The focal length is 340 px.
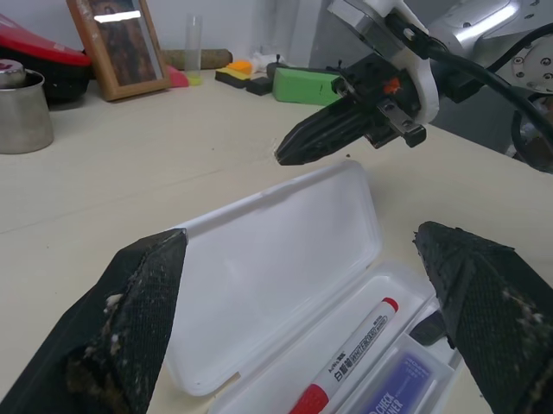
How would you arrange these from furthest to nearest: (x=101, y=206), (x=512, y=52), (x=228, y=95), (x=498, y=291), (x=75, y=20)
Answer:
(x=228, y=95) > (x=75, y=20) > (x=101, y=206) > (x=512, y=52) > (x=498, y=291)

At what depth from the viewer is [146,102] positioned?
53.0 cm

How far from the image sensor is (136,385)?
65mm

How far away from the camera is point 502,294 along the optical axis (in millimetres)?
65

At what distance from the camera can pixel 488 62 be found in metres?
0.236

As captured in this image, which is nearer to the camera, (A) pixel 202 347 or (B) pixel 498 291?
(B) pixel 498 291

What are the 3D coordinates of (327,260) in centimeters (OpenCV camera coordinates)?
(3.9, 3.9, 25.5)

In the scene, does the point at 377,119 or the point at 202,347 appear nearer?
the point at 202,347

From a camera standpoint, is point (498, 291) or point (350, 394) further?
point (350, 394)

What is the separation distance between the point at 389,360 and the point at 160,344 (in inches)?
7.15

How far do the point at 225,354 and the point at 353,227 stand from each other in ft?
0.469

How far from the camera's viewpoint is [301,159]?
0.833 feet

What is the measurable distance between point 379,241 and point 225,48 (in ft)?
2.092

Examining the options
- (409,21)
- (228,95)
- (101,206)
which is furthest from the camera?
(228,95)

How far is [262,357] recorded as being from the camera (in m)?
0.203

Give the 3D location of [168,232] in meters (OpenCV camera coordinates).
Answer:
(-0.030, 0.007, 0.095)

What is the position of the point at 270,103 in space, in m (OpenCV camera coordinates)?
(-0.011, -0.197, 0.631)

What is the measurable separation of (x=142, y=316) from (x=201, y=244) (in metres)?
0.117

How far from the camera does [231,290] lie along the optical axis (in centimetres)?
19.5

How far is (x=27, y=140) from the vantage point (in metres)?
0.353

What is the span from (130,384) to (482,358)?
0.235 feet

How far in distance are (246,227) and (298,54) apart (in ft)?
2.708

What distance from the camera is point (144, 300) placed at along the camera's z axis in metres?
0.070
